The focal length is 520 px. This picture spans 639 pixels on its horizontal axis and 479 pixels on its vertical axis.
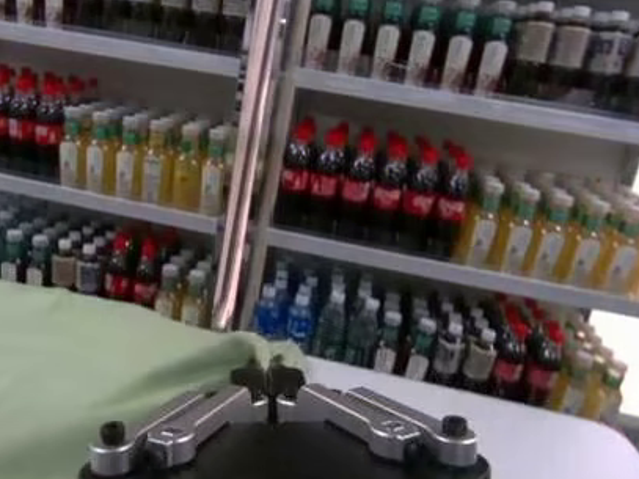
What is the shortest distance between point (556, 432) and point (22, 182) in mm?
1207

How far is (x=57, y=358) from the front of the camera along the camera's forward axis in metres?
0.402

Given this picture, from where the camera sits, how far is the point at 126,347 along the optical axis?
0.439 m

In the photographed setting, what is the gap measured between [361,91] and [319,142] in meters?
0.251

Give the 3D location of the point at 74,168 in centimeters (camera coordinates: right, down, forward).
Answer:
(-59.3, -17.2, 120.6)

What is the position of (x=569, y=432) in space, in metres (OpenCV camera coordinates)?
(0.218, 0.171, 0.480)

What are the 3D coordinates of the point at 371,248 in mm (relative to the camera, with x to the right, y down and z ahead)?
(111, 22, 1184)

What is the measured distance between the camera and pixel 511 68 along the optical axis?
1156 millimetres

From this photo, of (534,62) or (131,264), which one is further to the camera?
(131,264)

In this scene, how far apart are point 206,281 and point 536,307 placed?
2.724 feet

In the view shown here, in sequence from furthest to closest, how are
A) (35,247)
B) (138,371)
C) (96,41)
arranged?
(35,247), (96,41), (138,371)

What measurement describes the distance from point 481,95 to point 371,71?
0.234m

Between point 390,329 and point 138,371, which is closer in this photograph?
point 138,371

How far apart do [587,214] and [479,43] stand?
423 millimetres

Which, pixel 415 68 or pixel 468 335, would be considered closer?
pixel 415 68

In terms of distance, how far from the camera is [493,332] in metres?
1.235

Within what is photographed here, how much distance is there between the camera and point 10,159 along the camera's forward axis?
1221mm

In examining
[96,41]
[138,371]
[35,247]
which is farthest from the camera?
[35,247]

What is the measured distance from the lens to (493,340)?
124.2cm

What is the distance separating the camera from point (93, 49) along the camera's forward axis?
1147mm

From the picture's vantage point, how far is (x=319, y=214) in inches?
47.82

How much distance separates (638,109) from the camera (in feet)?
3.824

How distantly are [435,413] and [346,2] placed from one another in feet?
3.089
